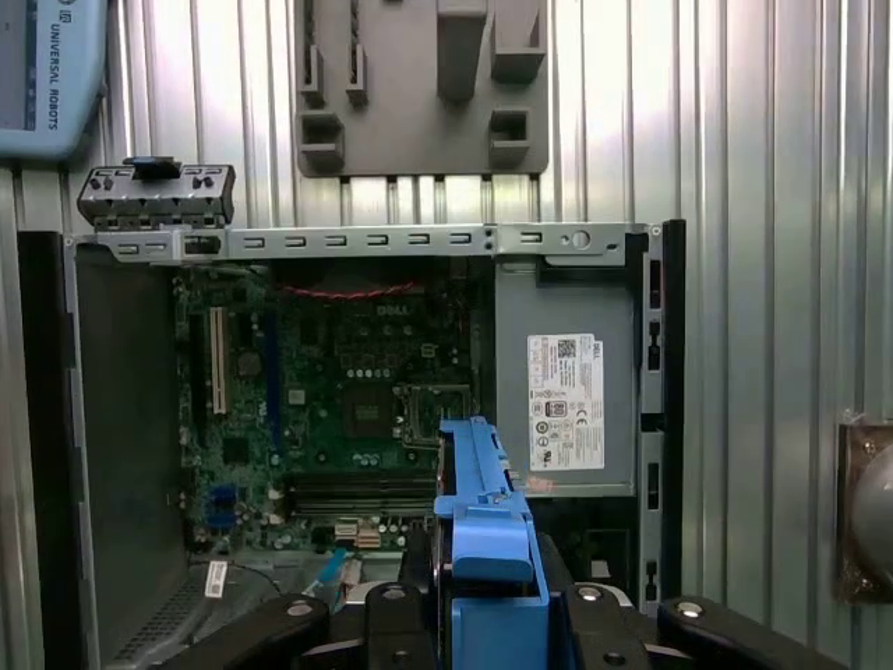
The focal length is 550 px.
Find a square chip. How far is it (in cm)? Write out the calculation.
Location: (367, 404)
Edge pixels: (368, 385), (368, 437)
Span in the image = 437 − 385 = 52 px
Physical span ≈ 4.3 cm
Depth = focal length × physical span / span in the image = 550 × 4.3 / 52 = 45.5 cm
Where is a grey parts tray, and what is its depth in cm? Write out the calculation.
Location: (416, 87)
Edge pixels: (297, 87), (547, 87)
Span in the image = 547 − 297 = 250 px
Physical span ≈ 20.2 cm
Depth = focal length × physical span / span in the image = 550 × 20.2 / 250 = 44.4 cm
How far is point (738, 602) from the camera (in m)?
0.485
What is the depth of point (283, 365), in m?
0.454
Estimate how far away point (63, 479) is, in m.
0.302
